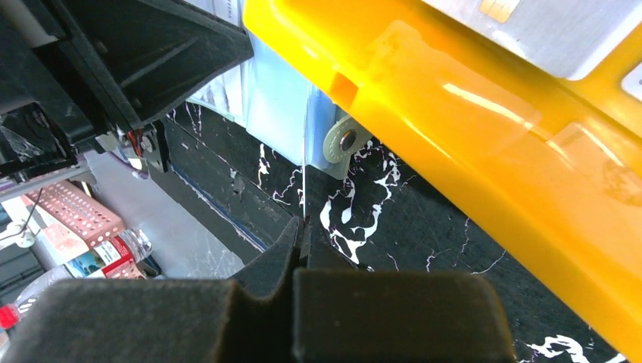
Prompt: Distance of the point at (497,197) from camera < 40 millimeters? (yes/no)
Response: no

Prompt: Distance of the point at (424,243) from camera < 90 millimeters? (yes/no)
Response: no

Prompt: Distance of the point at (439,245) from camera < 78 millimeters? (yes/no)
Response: no

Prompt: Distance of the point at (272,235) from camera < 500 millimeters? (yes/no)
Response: yes

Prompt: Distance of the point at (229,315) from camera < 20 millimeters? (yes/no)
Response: no

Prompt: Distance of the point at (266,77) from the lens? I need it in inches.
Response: 7.6 inches

